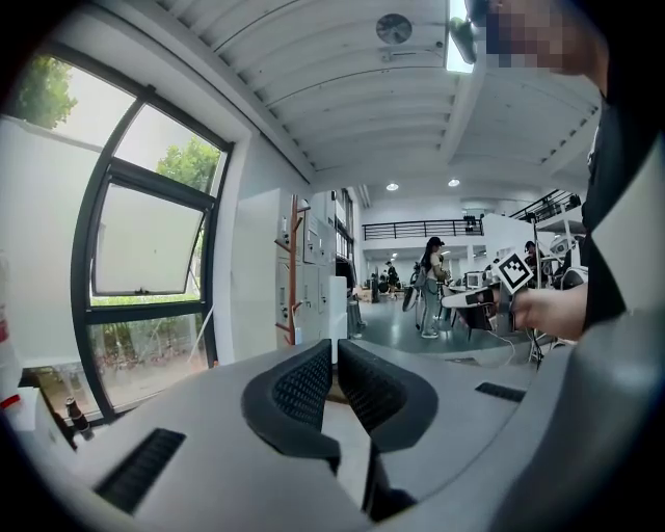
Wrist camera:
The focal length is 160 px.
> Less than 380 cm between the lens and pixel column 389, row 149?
Yes
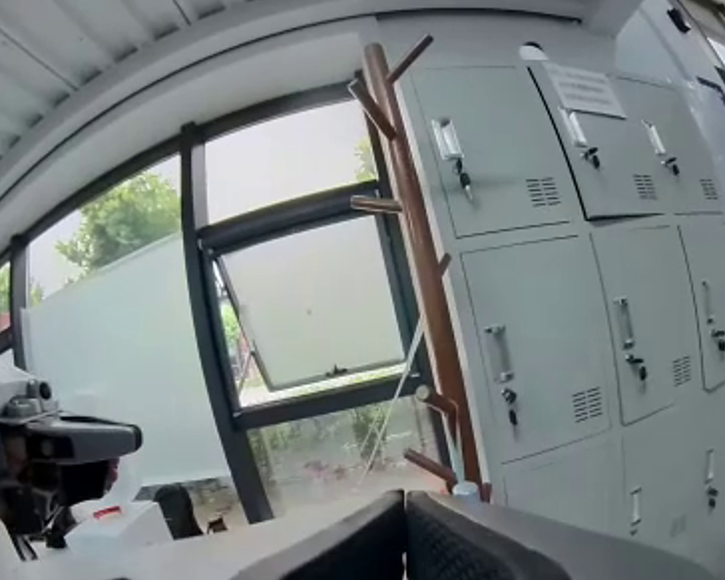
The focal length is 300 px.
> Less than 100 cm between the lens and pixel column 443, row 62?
Yes
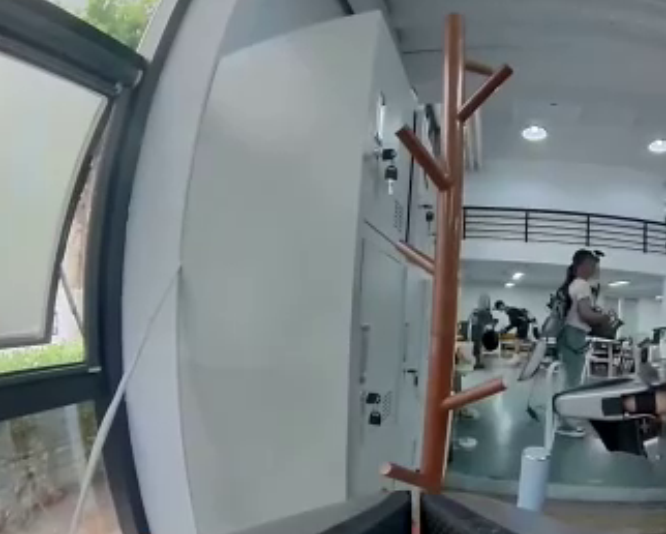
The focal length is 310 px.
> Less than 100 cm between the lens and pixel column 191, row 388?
Yes
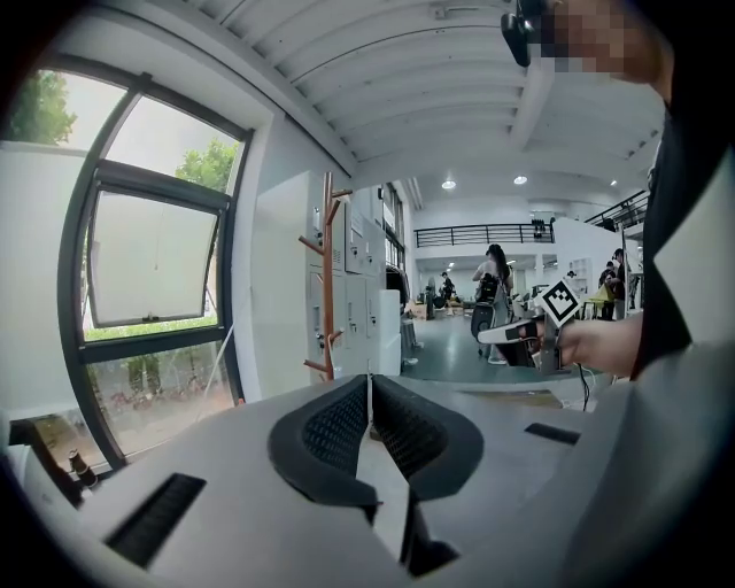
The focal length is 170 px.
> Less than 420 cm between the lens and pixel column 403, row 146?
Yes
